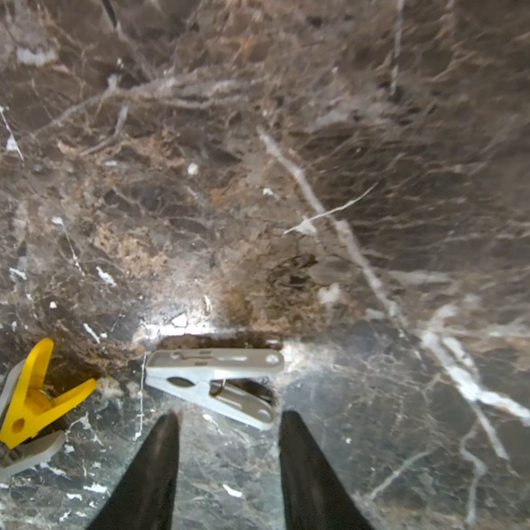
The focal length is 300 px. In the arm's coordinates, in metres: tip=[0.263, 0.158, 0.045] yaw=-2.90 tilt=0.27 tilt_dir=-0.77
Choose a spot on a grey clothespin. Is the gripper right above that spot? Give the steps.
Grey clothespin: pixel (182, 373)
Spot straight below the gripper: (240, 372)
Gap right in the picture ~ -0.022 m
Gap up in the picture ~ 0.001 m
Picture right, in the arm's axes = (cos(yaw), sin(yaw)) = (cos(-2.90), sin(-2.90)) = (-0.971, -0.239)
Picture up, in the arm's axes = (-sin(yaw), cos(yaw)) = (0.239, -0.971)
Move = gap right * picture right + gap up * picture up = -0.022 * (-0.971, -0.239) + 0.001 * (0.239, -0.971) = (0.022, 0.004) m
Target = tip + move = (0.263, 0.158) + (0.022, 0.004) = (0.285, 0.162) m
Length of the move = sqrt(0.022**2 + 0.004**2) = 0.022 m
Lined up (within 0.02 m)? 0.022 >= 0.02, so no
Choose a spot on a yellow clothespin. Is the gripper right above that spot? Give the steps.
Yellow clothespin: pixel (35, 410)
Spot straight below the gripper: (240, 372)
Gap right in the picture ~ -0.094 m
Gap up in the picture ~ -0.025 m
Picture right, in the arm's axes = (cos(yaw), sin(yaw)) = (cos(-2.90), sin(-2.90)) = (-0.971, -0.239)
Picture up, in the arm's axes = (-sin(yaw), cos(yaw)) = (0.239, -0.971)
Move = gap right * picture right + gap up * picture up = -0.094 * (-0.971, -0.239) + (-0.025) * (0.239, -0.971) = (0.085, 0.047) m
Target = tip + move = (0.263, 0.158) + (0.085, 0.047) = (0.348, 0.205) m
Length of the move = sqrt(0.085**2 + 0.047**2) = 0.097 m
Lined up (within 0.02 m)? 0.097 >= 0.02, so no
